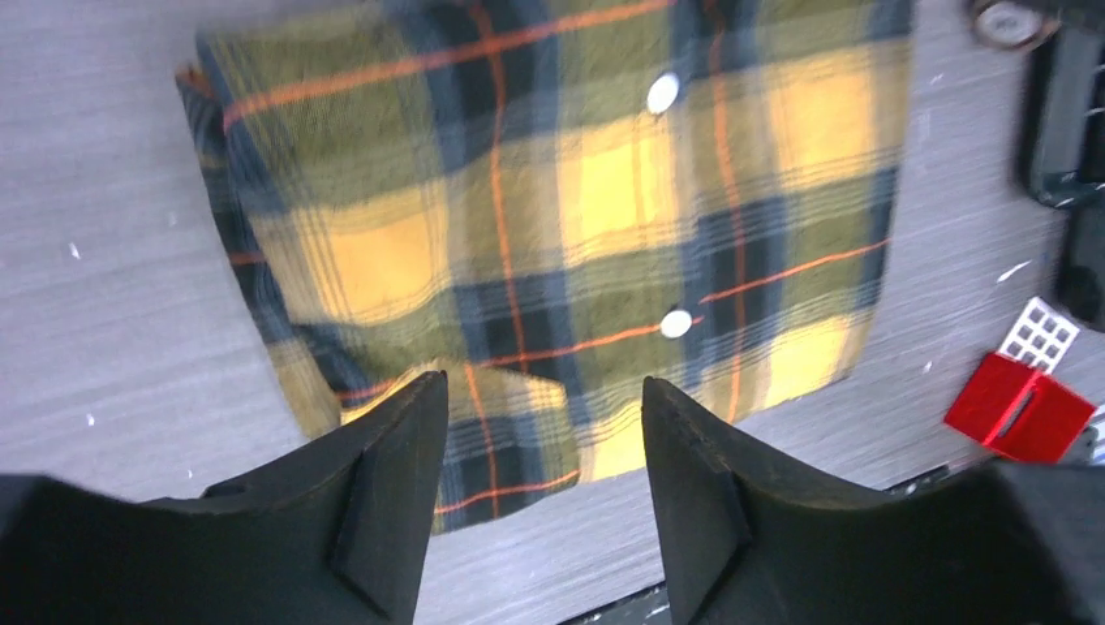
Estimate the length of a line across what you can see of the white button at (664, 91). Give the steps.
Physical size ≈ 1.7 cm
Opposite edges: (647, 109), (678, 78)
Size in the image = √((678 - 647)² + (109 - 78)²) = 44 px
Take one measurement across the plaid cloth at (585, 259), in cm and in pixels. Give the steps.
Physical size ≈ 29.8 cm
Opposite edges: (238, 275), (885, 247)
Size in the image = √((885 - 238)² + (275 - 247)²) = 648 px
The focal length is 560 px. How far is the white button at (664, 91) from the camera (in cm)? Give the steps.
Distance from the camera = focal length · physical size / size in the image = 560 · 1.7 / 44 = 21.6 cm
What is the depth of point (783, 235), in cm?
26.1
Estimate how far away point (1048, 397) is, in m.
0.424
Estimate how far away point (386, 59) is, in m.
0.163
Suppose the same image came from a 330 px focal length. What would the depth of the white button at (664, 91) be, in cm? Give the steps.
Distance from the camera = focal length · physical size / size in the image = 330 · 1.7 / 44 = 12.8 cm
